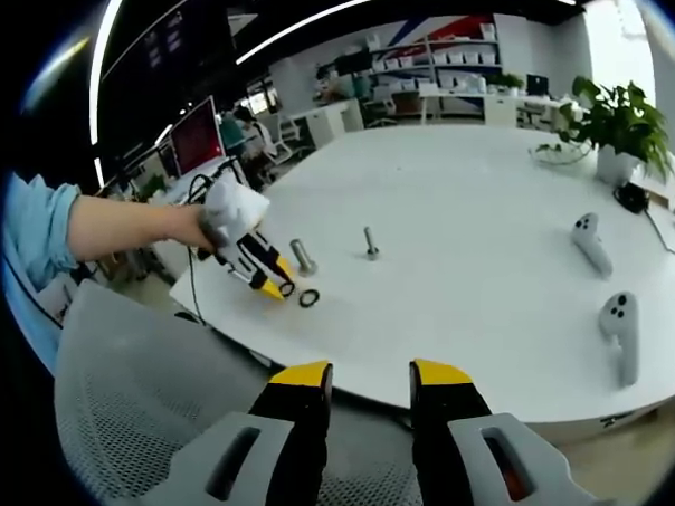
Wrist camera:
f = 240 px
The spot at pixel (350, 440) — depth? ~19.3 centimeters.
Could you estimate how far the spot at pixel (492, 79) is from the camera? ~209.9 centimeters.
does the spot at pixel (374, 433) exceed 10 centimeters in distance from the camera Yep.
Tell me the distance from the camera to the spot at pixel (332, 146). ~107.8 centimeters.
Give the depth of the spot at pixel (476, 211) relative to the camera. ~40.7 centimeters.
Which of the spot at pixel (362, 242) and the spot at pixel (477, 94) is the camera farther from? The spot at pixel (477, 94).
